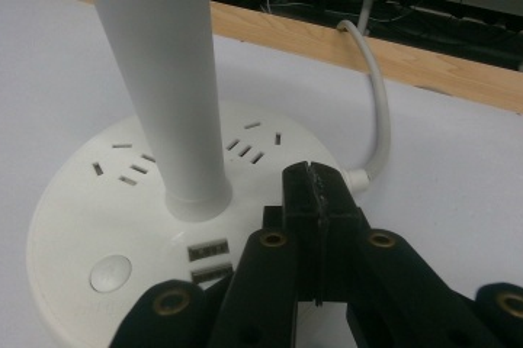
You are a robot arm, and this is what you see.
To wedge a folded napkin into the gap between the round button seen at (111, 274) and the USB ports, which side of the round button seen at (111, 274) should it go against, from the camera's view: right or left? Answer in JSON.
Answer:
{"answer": "right"}
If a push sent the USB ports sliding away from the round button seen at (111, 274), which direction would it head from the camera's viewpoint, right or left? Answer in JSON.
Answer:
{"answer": "right"}
